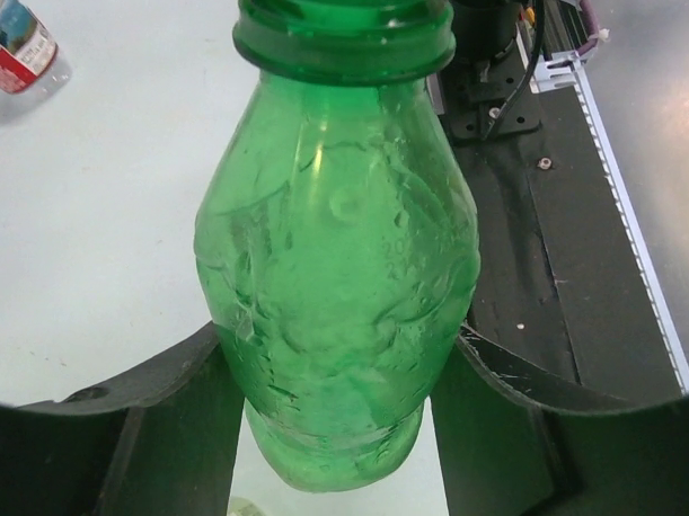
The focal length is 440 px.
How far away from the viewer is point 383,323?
0.087 metres

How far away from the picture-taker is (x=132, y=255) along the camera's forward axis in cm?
36.9

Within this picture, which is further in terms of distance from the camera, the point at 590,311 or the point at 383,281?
the point at 590,311

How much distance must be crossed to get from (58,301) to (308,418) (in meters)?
0.346

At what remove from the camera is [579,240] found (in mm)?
318

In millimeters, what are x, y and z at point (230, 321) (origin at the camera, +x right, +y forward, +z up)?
(-25, 96, -14)

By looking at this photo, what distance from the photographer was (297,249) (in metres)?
0.079

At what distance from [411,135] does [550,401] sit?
49 millimetres

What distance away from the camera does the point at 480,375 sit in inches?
3.45

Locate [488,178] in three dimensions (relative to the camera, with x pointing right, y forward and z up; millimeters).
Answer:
(114, 346, 63)

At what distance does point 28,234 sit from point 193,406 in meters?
0.397

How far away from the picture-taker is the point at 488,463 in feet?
0.274

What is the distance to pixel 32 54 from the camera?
41.5 cm

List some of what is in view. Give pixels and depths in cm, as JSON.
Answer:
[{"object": "green bottle", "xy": [335, 277], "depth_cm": 8.0}]

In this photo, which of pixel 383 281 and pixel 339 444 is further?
pixel 339 444

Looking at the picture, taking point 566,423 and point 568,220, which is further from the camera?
point 568,220

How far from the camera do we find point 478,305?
0.314 m

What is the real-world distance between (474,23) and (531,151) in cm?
10.8
